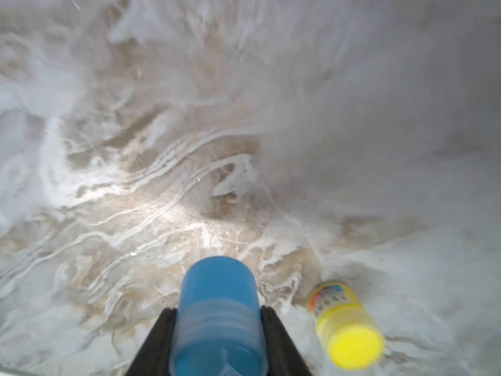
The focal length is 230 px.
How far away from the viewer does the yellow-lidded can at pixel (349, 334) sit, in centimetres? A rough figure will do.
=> The depth is 13 centimetres.
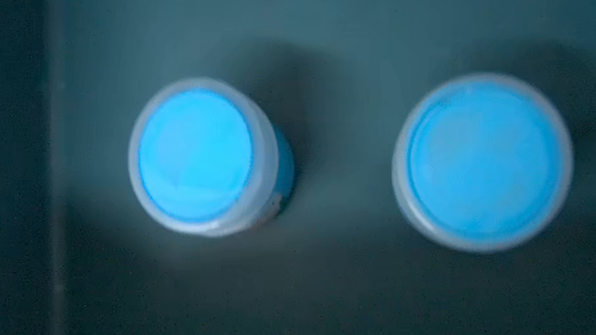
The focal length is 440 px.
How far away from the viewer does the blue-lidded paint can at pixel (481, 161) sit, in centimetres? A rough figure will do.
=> The depth is 9 centimetres.
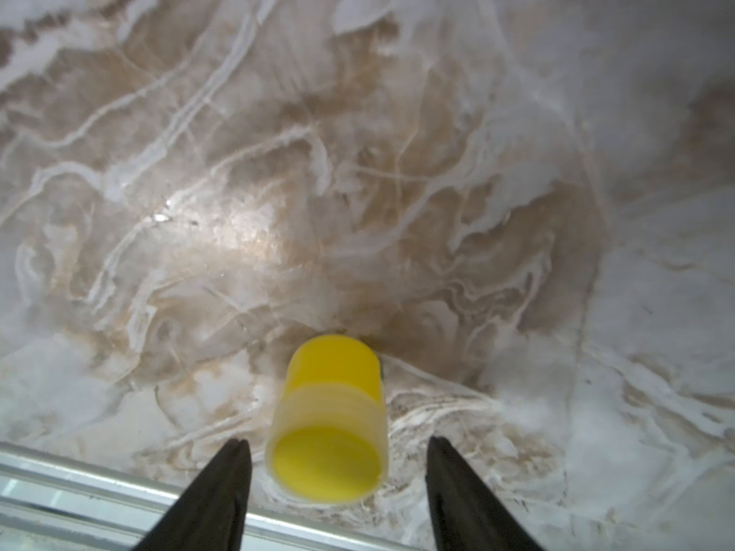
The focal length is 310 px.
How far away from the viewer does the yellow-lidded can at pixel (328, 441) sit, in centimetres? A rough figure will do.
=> The depth is 8 centimetres.
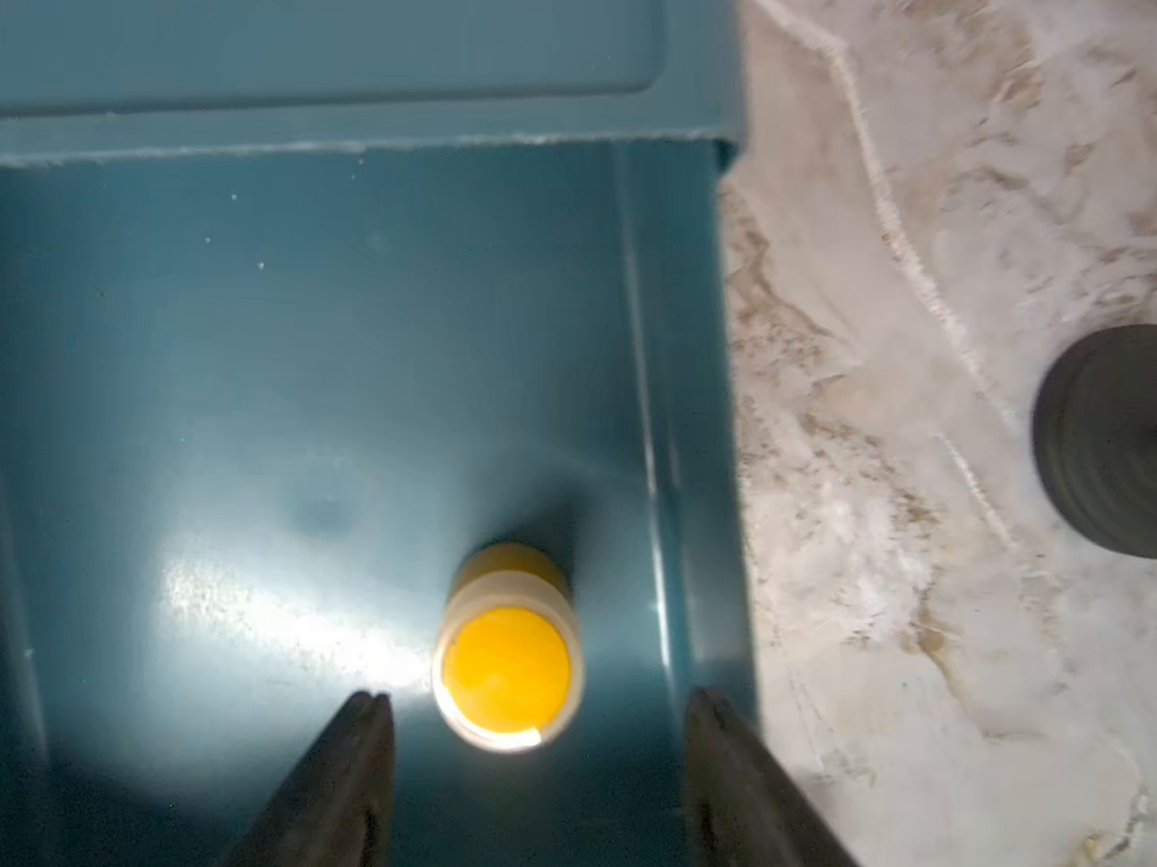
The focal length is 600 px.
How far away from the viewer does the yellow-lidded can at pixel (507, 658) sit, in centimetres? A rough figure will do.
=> The depth is 13 centimetres.
